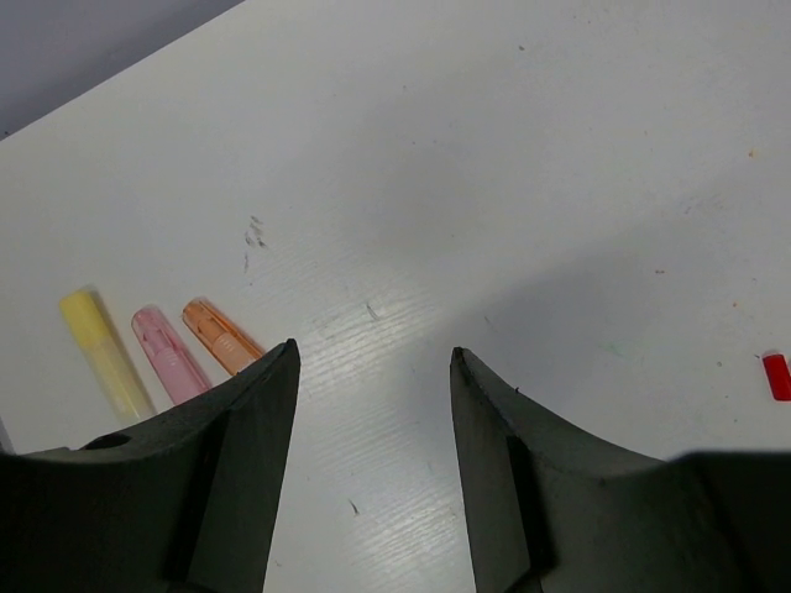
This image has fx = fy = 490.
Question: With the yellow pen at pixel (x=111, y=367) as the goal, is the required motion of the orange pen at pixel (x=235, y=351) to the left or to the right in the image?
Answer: Left

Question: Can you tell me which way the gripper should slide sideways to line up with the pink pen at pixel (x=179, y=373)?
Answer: Left

